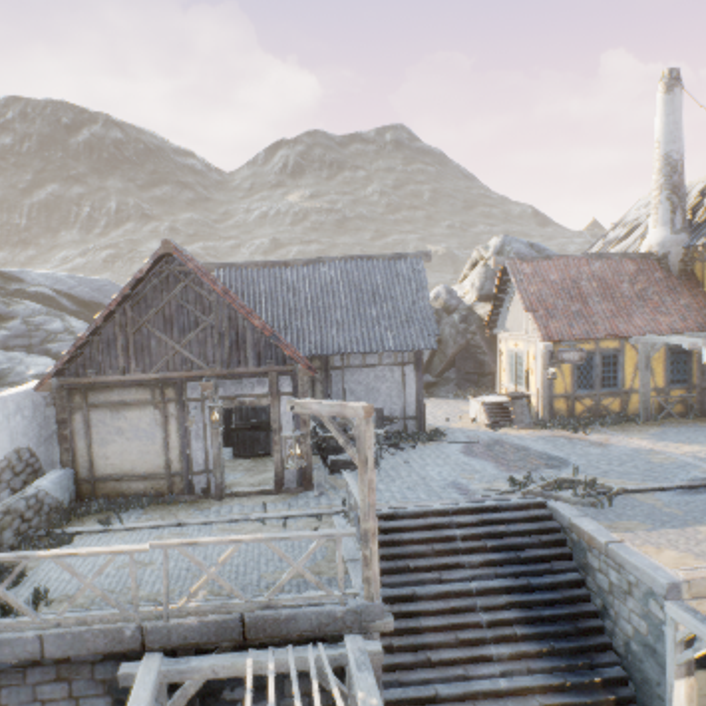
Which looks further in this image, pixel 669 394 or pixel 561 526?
pixel 669 394

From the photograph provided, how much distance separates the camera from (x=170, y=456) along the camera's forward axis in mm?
14758

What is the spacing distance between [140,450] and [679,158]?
21.1m

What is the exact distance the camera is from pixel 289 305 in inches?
813

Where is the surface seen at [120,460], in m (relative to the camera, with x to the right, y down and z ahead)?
(-5.51, 2.56, 14.60)

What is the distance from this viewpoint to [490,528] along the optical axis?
13.4 metres

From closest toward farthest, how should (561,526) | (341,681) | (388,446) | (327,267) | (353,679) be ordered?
1. (353,679)
2. (341,681)
3. (561,526)
4. (388,446)
5. (327,267)

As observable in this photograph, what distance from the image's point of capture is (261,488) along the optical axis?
15200 millimetres

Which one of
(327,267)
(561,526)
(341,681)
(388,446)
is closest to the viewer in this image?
(341,681)

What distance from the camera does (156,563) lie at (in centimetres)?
1110

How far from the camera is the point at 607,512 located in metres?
13.2

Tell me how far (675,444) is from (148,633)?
15.7 metres

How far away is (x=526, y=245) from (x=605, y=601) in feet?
77.5

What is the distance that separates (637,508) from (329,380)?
1000cm

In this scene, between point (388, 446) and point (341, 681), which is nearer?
point (341, 681)

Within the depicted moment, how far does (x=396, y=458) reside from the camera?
59.8ft

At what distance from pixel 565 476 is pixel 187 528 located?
874 cm

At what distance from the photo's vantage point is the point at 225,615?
9.10 meters

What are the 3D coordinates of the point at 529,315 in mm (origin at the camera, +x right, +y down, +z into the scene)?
(5926, -1212, 22059)

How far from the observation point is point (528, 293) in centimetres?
2255

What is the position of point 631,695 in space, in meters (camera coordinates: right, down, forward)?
(4.70, 5.84, 10.87)

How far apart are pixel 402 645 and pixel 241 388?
264 inches

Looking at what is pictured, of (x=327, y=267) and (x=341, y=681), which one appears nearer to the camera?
(x=341, y=681)
